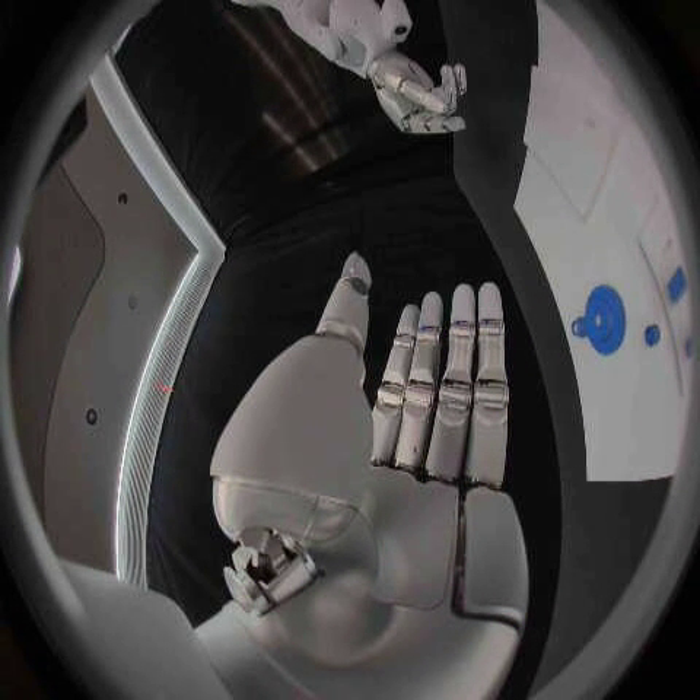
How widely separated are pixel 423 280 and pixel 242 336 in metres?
0.946

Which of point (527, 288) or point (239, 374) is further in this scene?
point (239, 374)

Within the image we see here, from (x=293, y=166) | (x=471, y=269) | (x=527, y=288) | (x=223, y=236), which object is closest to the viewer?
(x=527, y=288)

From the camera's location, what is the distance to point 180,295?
1127 mm

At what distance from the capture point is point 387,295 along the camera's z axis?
31.17 inches

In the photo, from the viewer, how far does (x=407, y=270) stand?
80.0cm

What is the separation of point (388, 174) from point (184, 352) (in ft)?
5.712

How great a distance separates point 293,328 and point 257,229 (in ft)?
3.223

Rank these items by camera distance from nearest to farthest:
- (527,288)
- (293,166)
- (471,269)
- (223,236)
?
(527,288) < (471,269) < (293,166) < (223,236)

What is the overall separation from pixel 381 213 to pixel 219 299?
3.909 feet

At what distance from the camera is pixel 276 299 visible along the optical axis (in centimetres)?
100.2

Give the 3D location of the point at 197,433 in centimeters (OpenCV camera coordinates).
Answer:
(-89.5, 38.2, 89.4)

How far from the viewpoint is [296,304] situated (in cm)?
94.0

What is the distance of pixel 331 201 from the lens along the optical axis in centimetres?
115.7

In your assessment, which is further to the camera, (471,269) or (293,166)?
(293,166)

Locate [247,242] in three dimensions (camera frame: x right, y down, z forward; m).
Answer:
(-0.851, -0.695, 1.370)

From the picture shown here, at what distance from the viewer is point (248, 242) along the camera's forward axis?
1.358m

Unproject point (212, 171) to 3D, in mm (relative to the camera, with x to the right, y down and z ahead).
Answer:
(-983, -1004, 953)

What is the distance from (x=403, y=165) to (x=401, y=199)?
192 millimetres

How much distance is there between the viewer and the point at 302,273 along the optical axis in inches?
39.43

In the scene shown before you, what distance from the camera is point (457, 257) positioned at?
2.439ft

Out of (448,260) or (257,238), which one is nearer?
(448,260)

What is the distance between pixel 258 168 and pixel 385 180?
81.9cm
